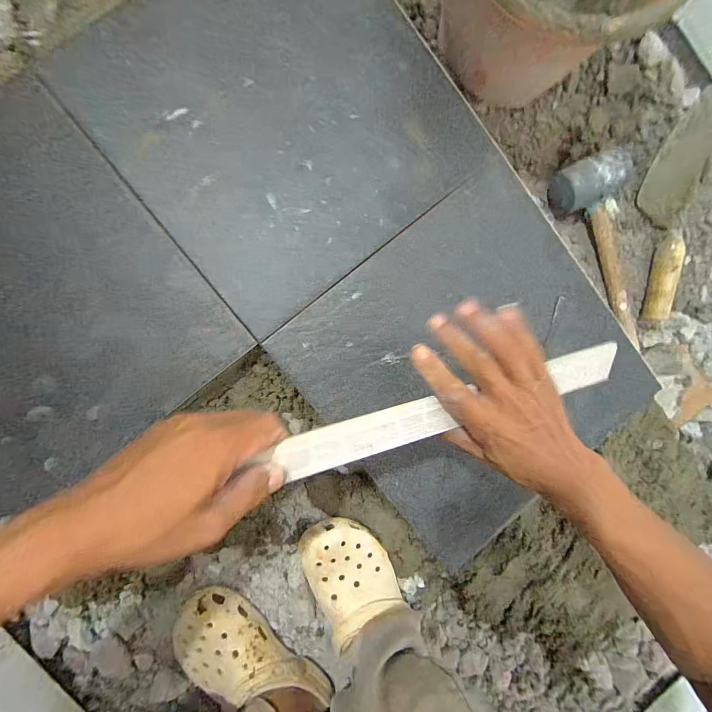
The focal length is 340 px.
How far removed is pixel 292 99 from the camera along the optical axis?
0.414 metres

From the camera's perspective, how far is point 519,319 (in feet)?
0.903

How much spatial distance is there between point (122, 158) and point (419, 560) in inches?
25.37

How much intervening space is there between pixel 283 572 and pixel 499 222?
22.21 inches

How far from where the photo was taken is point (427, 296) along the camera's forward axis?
0.437m

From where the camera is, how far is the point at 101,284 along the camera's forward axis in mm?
396

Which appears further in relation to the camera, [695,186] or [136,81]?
[695,186]

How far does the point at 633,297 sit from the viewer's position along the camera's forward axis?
0.548 meters

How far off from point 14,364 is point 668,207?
0.917m

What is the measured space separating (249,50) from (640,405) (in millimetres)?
708

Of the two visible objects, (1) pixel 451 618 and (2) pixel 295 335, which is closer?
(2) pixel 295 335

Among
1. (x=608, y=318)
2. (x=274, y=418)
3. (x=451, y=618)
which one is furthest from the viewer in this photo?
(x=451, y=618)

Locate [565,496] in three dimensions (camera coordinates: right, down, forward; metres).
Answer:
(0.172, 0.116, 0.279)

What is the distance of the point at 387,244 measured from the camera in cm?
43.3

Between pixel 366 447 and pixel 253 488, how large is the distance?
0.094m

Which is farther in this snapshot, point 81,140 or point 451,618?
point 451,618

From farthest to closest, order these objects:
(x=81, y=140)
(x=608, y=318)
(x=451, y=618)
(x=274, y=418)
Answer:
(x=451, y=618) → (x=608, y=318) → (x=81, y=140) → (x=274, y=418)

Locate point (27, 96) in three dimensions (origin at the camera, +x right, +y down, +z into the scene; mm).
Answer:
(-373, -295, 386)

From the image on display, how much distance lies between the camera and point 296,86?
1.356ft

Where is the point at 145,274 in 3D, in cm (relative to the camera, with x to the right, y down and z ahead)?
(-24.8, -9.5, 39.8)

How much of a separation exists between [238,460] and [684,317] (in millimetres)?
729

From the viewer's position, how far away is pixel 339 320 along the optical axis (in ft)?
1.396

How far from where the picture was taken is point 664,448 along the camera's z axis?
1.715ft
